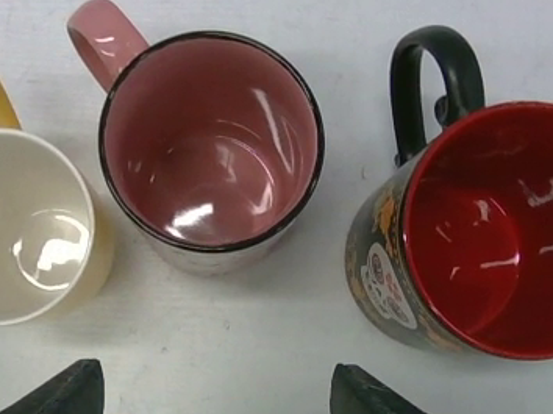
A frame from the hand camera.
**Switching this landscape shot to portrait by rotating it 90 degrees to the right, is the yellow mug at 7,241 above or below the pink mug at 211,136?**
above

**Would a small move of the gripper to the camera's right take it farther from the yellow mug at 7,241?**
yes

